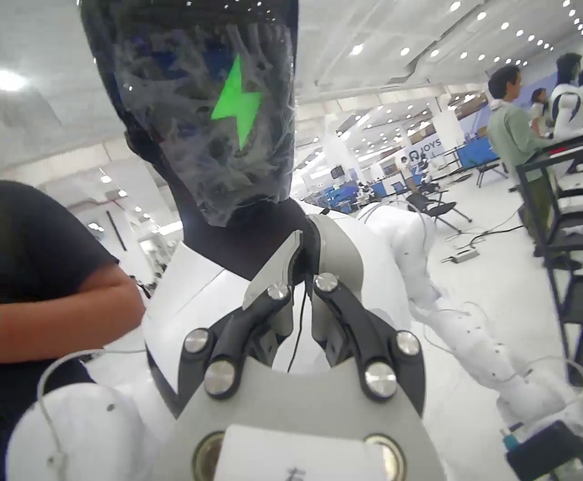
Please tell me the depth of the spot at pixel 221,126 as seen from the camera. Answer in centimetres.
15.5 cm
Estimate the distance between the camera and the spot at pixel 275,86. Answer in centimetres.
16.1 cm
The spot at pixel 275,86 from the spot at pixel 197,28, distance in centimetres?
6.1 cm
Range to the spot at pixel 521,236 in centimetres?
250.3 cm
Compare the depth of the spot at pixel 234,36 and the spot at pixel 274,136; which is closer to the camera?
The spot at pixel 234,36
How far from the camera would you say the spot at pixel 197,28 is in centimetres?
12.1 cm
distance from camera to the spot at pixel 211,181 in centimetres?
17.8 cm
